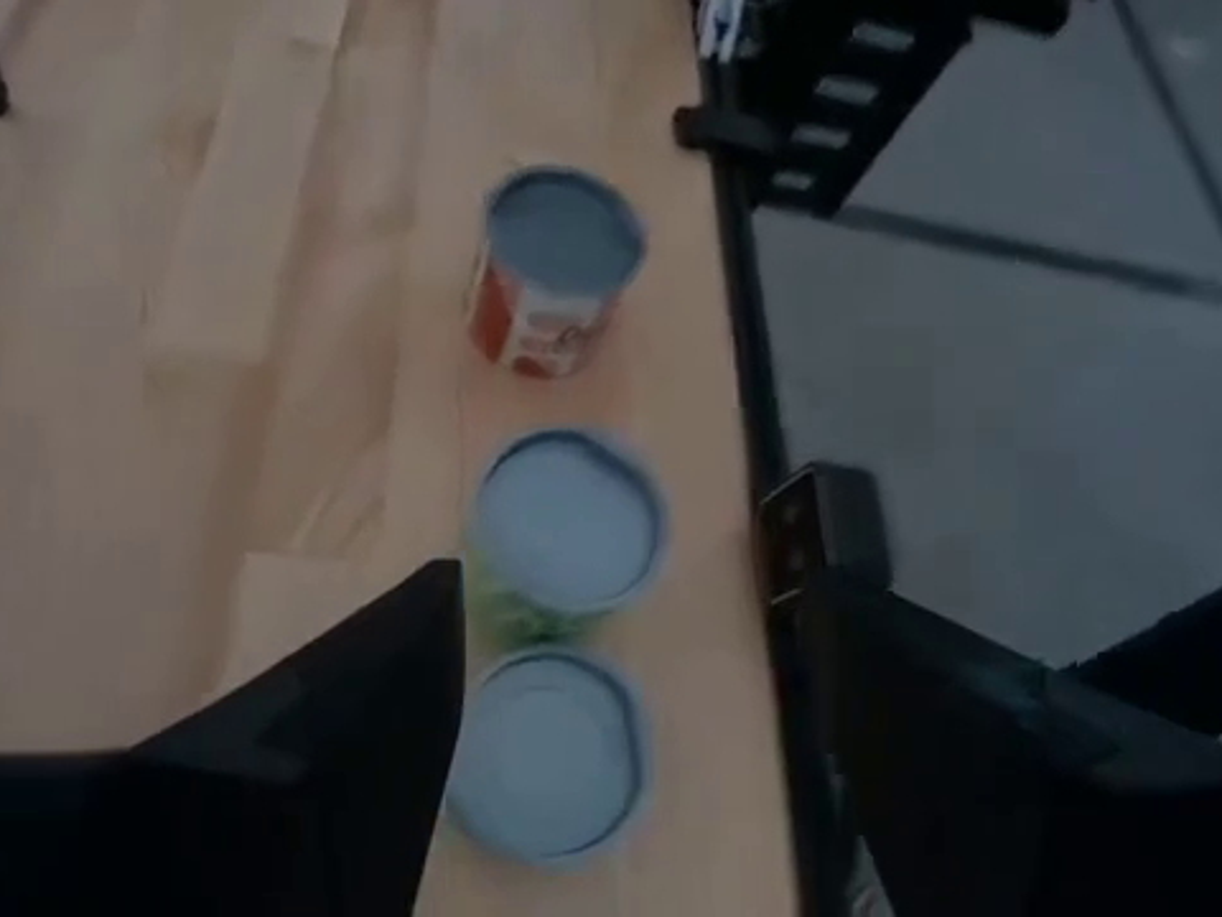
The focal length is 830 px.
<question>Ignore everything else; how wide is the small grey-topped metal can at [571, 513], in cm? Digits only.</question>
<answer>6.4</answer>
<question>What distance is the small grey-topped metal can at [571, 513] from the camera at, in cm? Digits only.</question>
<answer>26.7</answer>
